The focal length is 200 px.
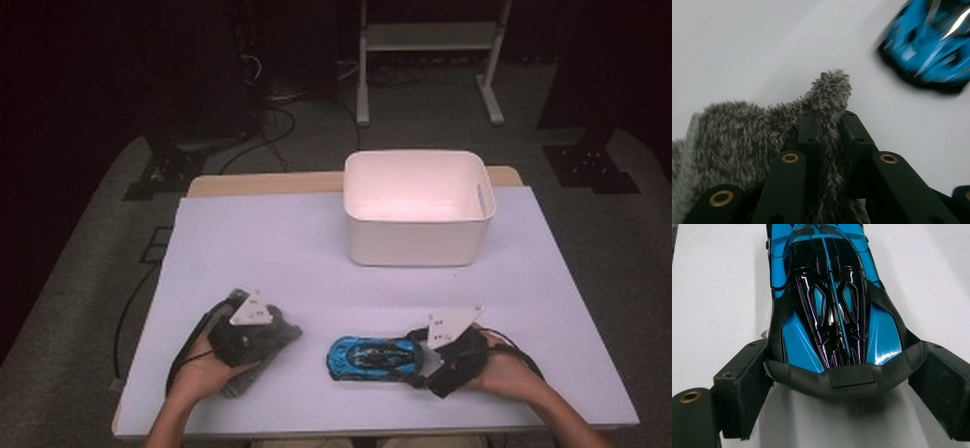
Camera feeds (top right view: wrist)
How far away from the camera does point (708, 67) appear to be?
0.15 metres

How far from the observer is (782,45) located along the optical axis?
0.17 meters

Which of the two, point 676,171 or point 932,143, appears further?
point 932,143

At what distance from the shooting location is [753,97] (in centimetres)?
14.4

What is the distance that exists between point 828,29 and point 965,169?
14.0 centimetres

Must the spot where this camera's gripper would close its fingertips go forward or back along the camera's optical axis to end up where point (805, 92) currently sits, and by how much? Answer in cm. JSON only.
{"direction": "forward", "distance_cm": 3.1}

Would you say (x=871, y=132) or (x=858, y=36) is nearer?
(x=871, y=132)

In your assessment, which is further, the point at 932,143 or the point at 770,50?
the point at 770,50

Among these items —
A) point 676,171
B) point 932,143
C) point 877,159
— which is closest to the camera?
point 877,159

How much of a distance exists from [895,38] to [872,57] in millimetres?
21

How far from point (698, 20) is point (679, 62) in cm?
4.6

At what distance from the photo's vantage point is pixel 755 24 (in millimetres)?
173

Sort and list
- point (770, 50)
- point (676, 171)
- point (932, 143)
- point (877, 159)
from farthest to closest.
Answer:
point (770, 50)
point (932, 143)
point (676, 171)
point (877, 159)

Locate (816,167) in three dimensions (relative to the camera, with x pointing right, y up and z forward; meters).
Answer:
(-0.002, -0.022, 0.079)

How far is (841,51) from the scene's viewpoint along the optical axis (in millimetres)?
163

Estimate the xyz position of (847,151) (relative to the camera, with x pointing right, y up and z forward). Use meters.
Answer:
(0.011, -0.016, 0.084)

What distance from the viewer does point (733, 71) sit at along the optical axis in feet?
0.50

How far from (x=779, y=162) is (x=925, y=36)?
0.14 metres

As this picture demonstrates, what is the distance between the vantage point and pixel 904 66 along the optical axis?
0.15m

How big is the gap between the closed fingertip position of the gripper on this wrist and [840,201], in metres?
0.04

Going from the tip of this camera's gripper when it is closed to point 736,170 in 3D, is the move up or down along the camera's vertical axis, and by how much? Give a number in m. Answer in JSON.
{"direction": "down", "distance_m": 0.023}

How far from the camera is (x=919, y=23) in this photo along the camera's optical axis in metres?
0.15

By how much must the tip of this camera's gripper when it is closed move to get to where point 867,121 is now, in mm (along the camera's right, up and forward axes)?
(28, 1, 25)

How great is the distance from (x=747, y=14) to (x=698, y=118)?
10.7cm

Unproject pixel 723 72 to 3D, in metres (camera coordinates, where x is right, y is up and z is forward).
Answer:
(-0.076, 0.031, 0.153)

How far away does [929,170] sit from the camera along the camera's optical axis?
0.417ft
